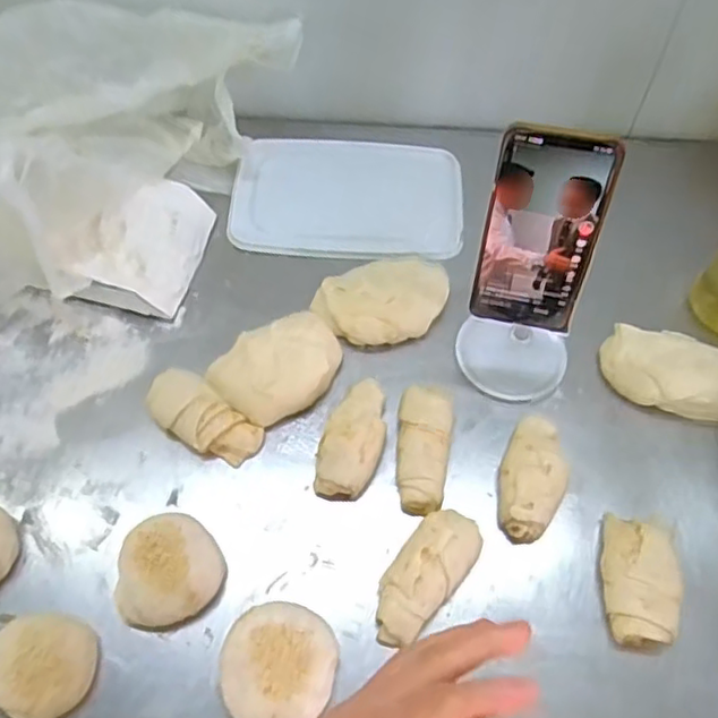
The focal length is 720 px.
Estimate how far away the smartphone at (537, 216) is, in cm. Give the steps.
Edge pixels: (569, 130), (528, 326)
Physical size across the view ~ 14.0 cm
Size in pixels = sqrt((569 - 528)**2 + (326 - 130)**2) = 200 px
Distance = focal length * physical size / size in pixels = 720 * 14.0 / 200 = 50.4 cm
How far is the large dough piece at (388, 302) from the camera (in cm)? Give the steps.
Edge pixels: (309, 309), (447, 275)
Physical size across the view ~ 12.7 cm
Size in pixels = sqrt((447 - 309)**2 + (309 - 275)**2) = 142 px
Distance = focal length * physical size / size in pixels = 720 * 12.7 / 142 = 64.4 cm
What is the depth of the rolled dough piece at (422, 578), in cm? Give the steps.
Edge pixels: (471, 519), (378, 641)
Physical size across the view ~ 11.3 cm
Size in pixels = sqrt((471 - 378)**2 + (641 - 519)**2) = 153 px
Distance = focal length * physical size / size in pixels = 720 * 11.3 / 153 = 53.2 cm
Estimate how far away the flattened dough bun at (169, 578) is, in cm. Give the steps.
Edge pixels: (168, 513), (168, 628)
Physical size across the view ~ 8.5 cm
Size in pixels = 628 - 513 = 115 px
Distance = focal length * physical size / size in pixels = 720 * 8.5 / 115 = 53.2 cm
